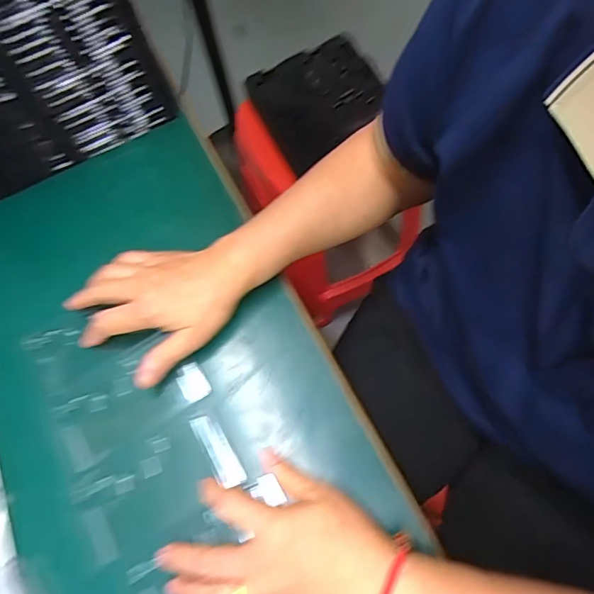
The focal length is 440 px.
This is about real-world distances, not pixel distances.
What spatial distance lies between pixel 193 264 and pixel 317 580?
0.255 metres

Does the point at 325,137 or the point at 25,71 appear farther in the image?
the point at 325,137

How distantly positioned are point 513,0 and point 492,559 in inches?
20.33

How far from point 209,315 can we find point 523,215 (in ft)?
0.821

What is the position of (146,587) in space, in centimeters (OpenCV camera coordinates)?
(-11.0, 21.2, 32.2)

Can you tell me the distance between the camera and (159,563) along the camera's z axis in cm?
32.4

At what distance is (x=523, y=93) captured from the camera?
207 mm

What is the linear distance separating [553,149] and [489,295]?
0.113 meters

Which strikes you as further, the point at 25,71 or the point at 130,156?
the point at 130,156

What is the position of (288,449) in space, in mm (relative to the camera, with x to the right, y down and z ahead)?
(-7, 125, 360)

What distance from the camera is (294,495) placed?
0.322 metres

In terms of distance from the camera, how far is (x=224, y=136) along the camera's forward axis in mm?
1446

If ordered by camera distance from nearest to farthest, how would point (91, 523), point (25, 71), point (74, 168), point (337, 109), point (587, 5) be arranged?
point (587, 5), point (91, 523), point (25, 71), point (74, 168), point (337, 109)

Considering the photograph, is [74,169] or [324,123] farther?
[324,123]

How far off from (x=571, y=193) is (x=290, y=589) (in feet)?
0.931

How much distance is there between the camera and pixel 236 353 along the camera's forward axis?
39.5cm

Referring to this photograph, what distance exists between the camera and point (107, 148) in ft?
1.669

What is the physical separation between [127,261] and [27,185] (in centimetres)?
20.0

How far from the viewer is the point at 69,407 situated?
38.4 centimetres

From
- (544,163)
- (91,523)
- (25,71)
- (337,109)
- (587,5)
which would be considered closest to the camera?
(587,5)

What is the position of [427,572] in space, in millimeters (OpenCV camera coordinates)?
(80, 169, 271)

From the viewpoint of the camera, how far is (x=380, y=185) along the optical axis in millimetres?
411

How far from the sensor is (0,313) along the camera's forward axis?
476 mm
